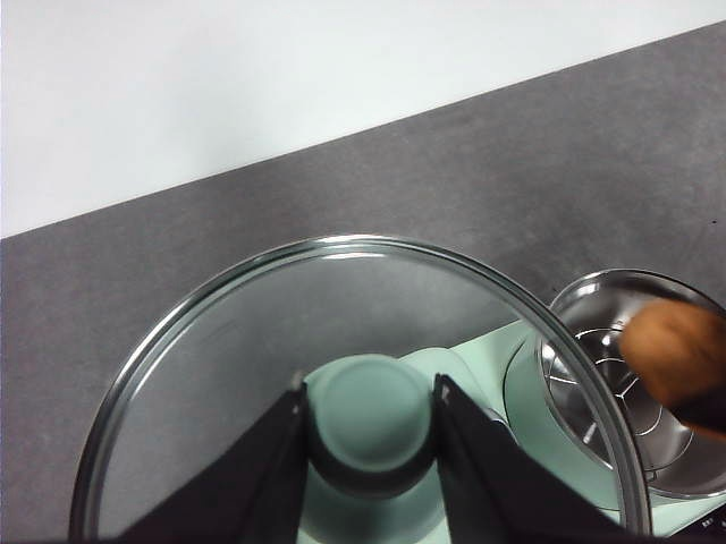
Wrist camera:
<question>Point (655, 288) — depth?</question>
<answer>approx. 38 cm</answer>
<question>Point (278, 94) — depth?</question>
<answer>approx. 55 cm</answer>
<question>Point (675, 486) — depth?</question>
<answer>approx. 31 cm</answer>
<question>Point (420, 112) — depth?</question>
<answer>approx. 66 cm</answer>
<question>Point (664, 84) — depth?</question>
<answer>approx. 71 cm</answer>
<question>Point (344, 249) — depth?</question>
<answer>approx. 19 cm</answer>
